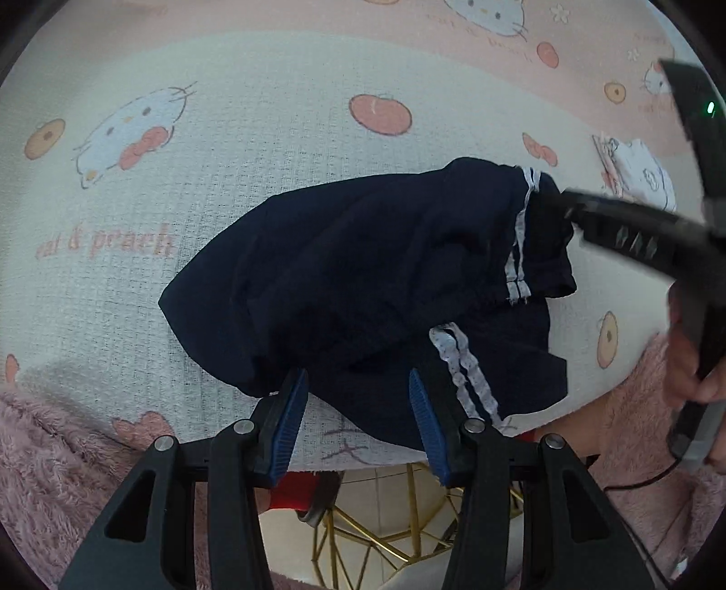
Find the distance between the surface at <336, 149> and the camera. Give it in mm. Just the number. 191
Please determine how far apart the surface at <512, 342> and the surface at <231, 493> are. Give it in mm. Just the number. 185
Estimate how far the surface at <200, 89> lies from the surface at <202, 365> in the physical scene. Give it in mm. Just the number. 254
Camera-to-surface at <202, 365> range? Give it in mm. Just the number. 131
Give me the depth of the surface at <231, 493>. Give it in mm. Just the number. 50
Is the separation between the surface at <512, 342> and the camera under 84 mm? (yes/no) No.
Which one is more in the foreground, the surface at <311, 413> or the surface at <281, 491>? surface at <311, 413>
